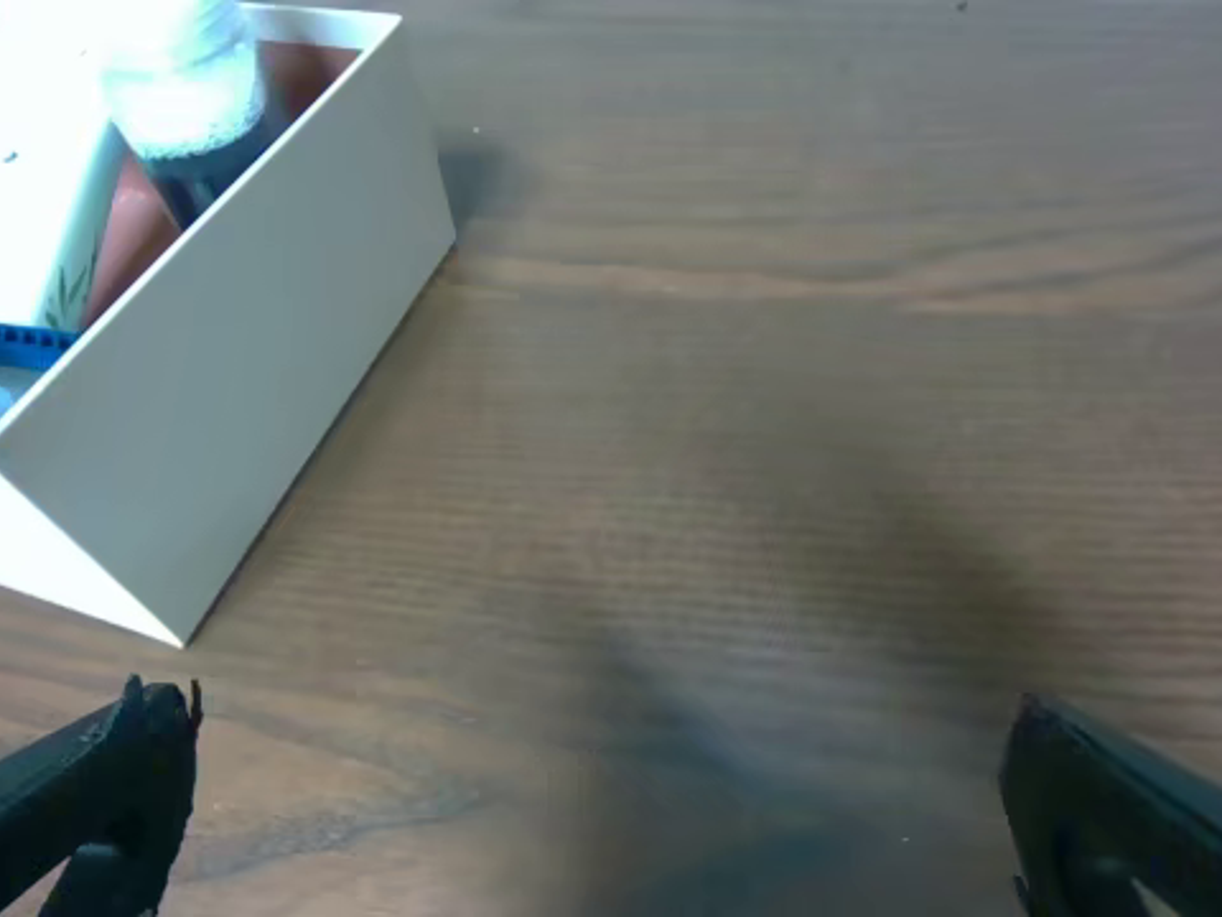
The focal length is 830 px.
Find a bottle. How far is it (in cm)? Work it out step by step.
Location: (179, 54)
Opposite edges: (120, 128), (260, 66)
Size in the image = √((260 - 120)² + (128 - 66)²) = 153 px
True size ≈ 4.2 cm
Distance from the camera = focal length · true size / size in the image = 830 · 4.2 / 153 = 22.8 cm
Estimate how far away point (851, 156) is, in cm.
35.4
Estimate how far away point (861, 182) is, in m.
0.34
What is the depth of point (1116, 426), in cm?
25.5
